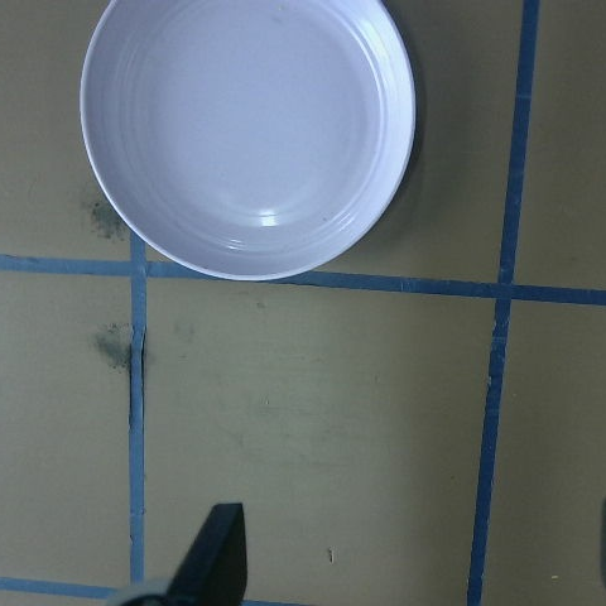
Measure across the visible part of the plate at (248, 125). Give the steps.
Real span ~ 19.6 cm
Edges: (85, 140), (412, 140)
Span in the image = 412 - 85 = 327 px
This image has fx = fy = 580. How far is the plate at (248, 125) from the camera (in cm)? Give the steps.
Distance = focal length * real span / span in the image = 580 * 19.6 / 327 = 34.8 cm
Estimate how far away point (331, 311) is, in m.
0.385
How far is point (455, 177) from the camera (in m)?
0.369
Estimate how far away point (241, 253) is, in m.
0.371
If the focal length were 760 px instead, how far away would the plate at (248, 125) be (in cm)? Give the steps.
Distance = focal length * real span / span in the image = 760 * 19.6 / 327 = 45.6 cm
